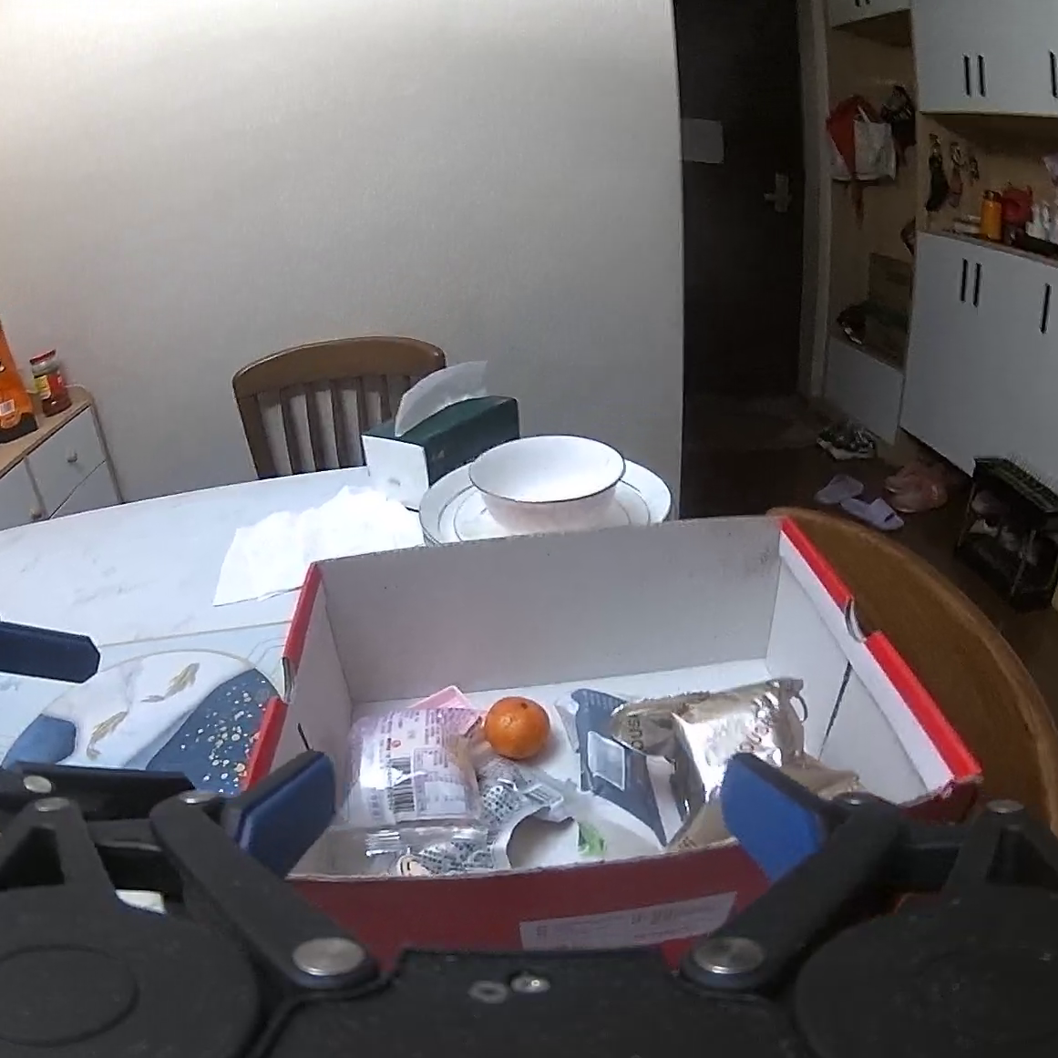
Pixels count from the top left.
1. For a two-finger grasp, how wide is the orange? Answer in a sentence.
The real-world width of the orange is close to 37 millimetres.
2. The red shoebox — depth? Answer in a sentence.
The photo places the red shoebox at a depth of 414 millimetres.
